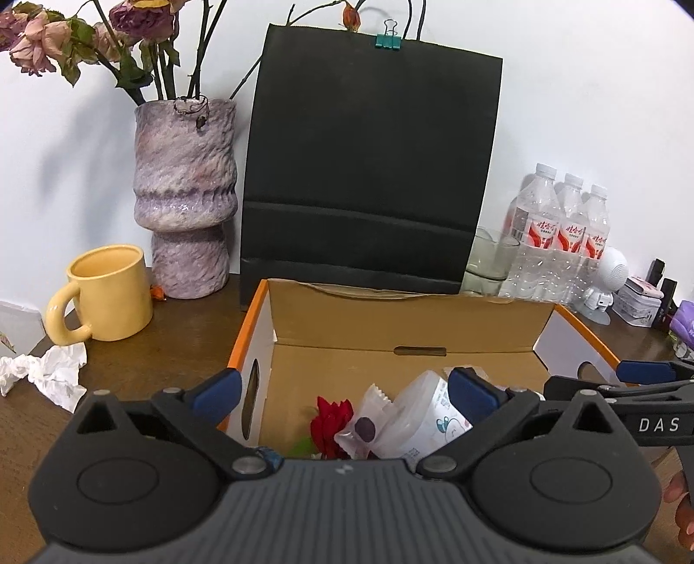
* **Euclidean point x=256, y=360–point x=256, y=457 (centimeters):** 17.9
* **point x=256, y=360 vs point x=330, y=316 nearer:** point x=256, y=360
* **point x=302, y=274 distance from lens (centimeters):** 36.1
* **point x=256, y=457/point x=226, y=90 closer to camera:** point x=256, y=457
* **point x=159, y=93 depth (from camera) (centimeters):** 25.4
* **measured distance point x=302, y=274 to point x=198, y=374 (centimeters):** 15.8
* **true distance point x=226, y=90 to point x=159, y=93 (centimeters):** 12.9
